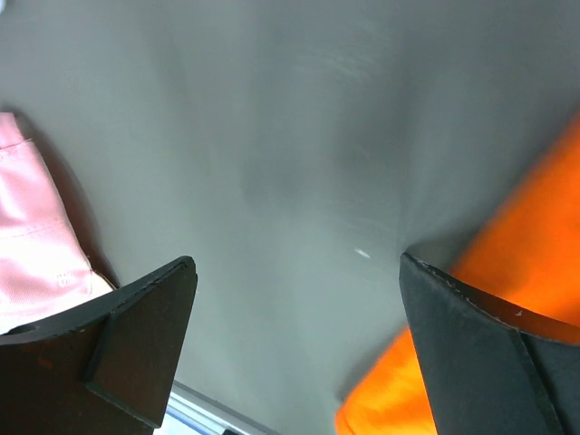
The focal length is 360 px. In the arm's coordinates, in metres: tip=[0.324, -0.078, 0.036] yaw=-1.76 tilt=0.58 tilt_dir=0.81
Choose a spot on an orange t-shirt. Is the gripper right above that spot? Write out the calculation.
Orange t-shirt: pixel (535, 236)
Spot straight below the gripper: (320, 235)
Gap right in the picture ≈ 0.078 m
Gap up in the picture ≈ 0.030 m
Picture right, in the arm's axes = (cos(yaw), sin(yaw)) = (cos(-1.76), sin(-1.76)) = (-0.188, -0.982)
Picture up, in the arm's axes = (-sin(yaw), cos(yaw)) = (0.982, -0.188)
Move = gap right × picture right + gap up × picture up = 0.078 × (-0.188, -0.982) + 0.030 × (0.982, -0.188) = (0.015, -0.082) m
Target = tip + move = (0.324, -0.078) + (0.015, -0.082) = (0.339, -0.160) m
Distance to move = √(0.015² + (-0.082)²) = 0.083 m
Lined up (within 0.02 m)? 0.083 ≥ 0.02, so no
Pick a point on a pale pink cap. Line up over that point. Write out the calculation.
Pale pink cap: pixel (32, 245)
Spot straight below the gripper: (320, 235)
Gap right in the picture ≈ -0.216 m
Gap up in the picture ≈ -0.058 m
Picture right, in the arm's axes = (cos(yaw), sin(yaw)) = (cos(-1.76), sin(-1.76)) = (-0.188, -0.982)
Picture up, in the arm's axes = (-sin(yaw), cos(yaw)) = (0.982, -0.188)
Move = gap right × picture right + gap up × picture up = -0.216 × (-0.188, -0.982) + (-0.058) × (0.982, -0.188) = (-0.016, 0.223) m
Target = tip + move = (0.324, -0.078) + (-0.016, 0.223) = (0.308, 0.145) m
Distance to move = √((-0.016)² + 0.223²) = 0.224 m
Lined up before the move (within 0.02 m)? 0.224 ≥ 0.02, so no
